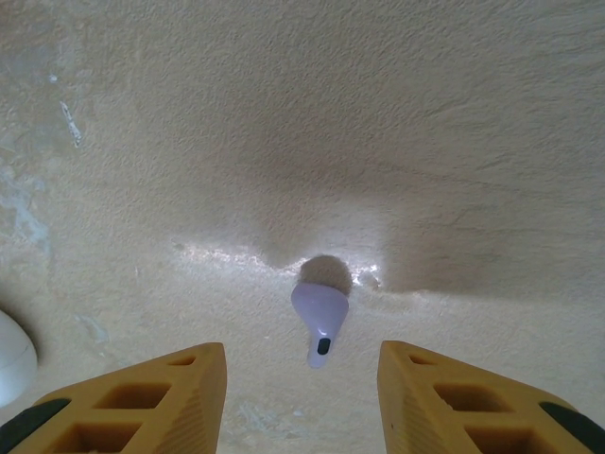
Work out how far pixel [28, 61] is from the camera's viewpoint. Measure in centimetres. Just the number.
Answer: 9.5
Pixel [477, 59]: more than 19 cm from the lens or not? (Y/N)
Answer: N
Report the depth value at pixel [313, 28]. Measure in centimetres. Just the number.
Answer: 7.9
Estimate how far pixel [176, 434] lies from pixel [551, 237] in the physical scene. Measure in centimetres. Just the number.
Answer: 9.2
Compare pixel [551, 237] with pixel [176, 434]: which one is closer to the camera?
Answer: pixel [176, 434]
